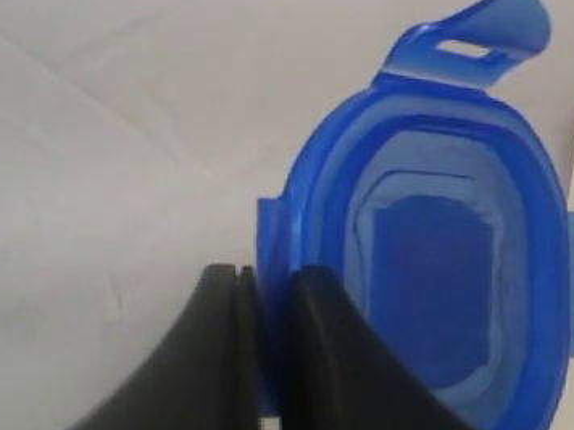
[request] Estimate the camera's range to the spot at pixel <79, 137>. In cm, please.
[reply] Approximately 39 cm
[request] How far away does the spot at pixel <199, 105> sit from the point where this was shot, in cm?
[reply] Approximately 40 cm
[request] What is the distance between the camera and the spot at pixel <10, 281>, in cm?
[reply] Approximately 39 cm
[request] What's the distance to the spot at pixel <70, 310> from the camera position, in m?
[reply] Approximately 0.40 m
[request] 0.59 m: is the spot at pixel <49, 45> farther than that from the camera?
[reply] No
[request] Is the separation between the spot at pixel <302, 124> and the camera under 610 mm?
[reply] Yes
